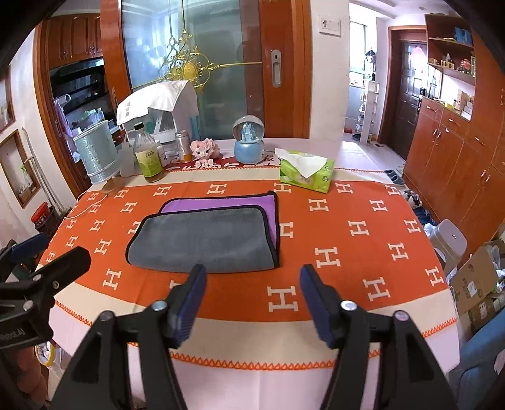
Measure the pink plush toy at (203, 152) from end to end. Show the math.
Physical span ~ 8.5 cm
Endpoints: (194, 155), (219, 149)
Span in pixels = sqrt((219 - 194)**2 + (155 - 149)**2) = 26 px
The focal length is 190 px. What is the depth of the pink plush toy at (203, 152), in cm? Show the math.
Distance = focal length * physical span / span in pixels = 190 * 8.5 / 26 = 62.1 cm
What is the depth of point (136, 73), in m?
0.571
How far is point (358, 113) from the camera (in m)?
2.579
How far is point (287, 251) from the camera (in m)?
0.356
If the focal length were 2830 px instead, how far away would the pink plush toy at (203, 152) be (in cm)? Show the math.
Distance = focal length * physical span / span in pixels = 2830 * 8.5 / 26 = 925.2 cm
